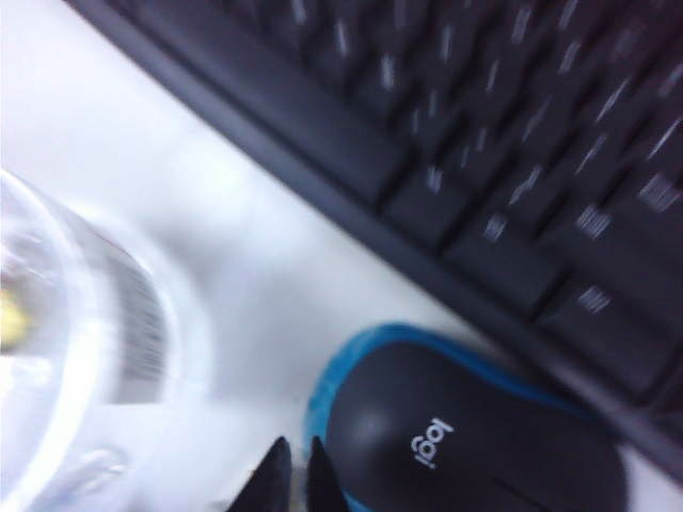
distance camera the spot at x=446, y=172
A rough figure will do.
=> 6in
Straight-line distance, the spot at x=625, y=173 to the spot at x=477, y=453? A rough figure will do.
=> 4in
Give the depth of the spot at x=495, y=56 relative to the camera. A rough figure will do.
=> 6in
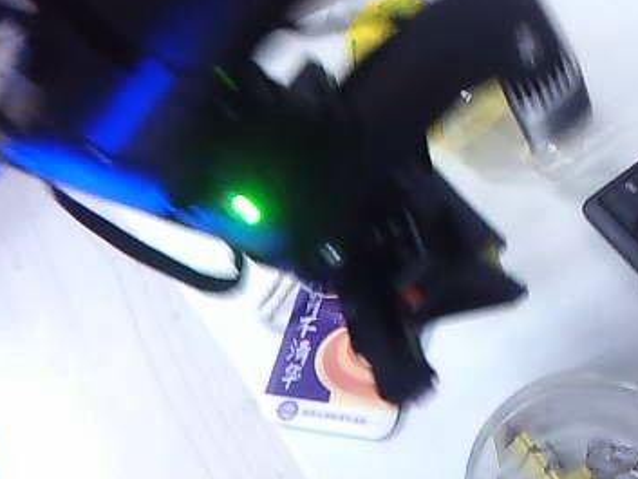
distance camera the spot at x=432, y=87
A rough figure will do.
=> 10in
Straight-line distance, the spot at x=40, y=270 to the spot at x=272, y=306? A rough figure will do.
=> 8in
Give the depth of the spot at x=121, y=112 relative to the camera. A rough figure will do.
=> 9in
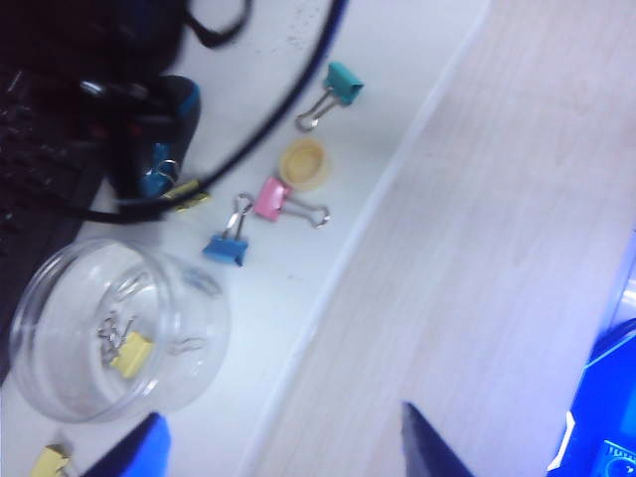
distance camera the spot at x=46, y=243
A rough figure will do.
=> 13in
Straight-line distance, the spot at x=166, y=232 to the spot at x=269, y=17? A rough figure will do.
=> 7in
Give the depth of the spot at x=269, y=17 relative to the camera. A rough figure will do.
=> 13in
